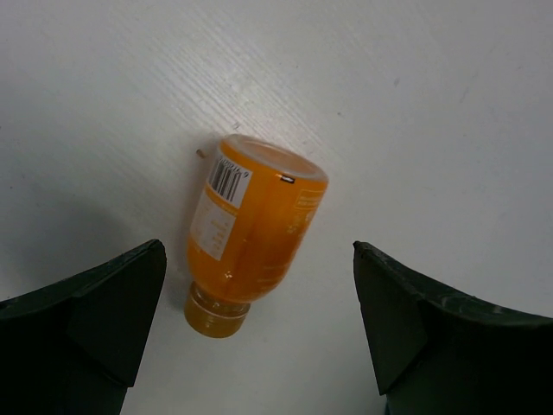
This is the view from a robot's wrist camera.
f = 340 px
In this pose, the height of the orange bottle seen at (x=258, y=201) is 7.4 cm.
